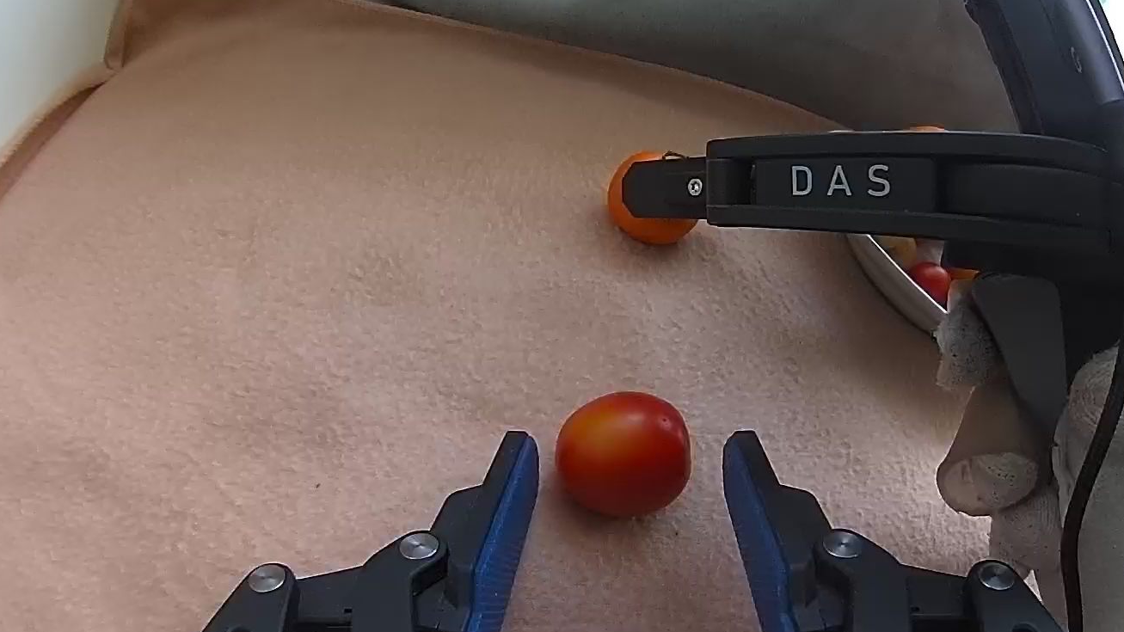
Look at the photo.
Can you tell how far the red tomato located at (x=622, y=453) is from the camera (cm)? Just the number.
11.6

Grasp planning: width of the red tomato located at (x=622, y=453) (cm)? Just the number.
3.3

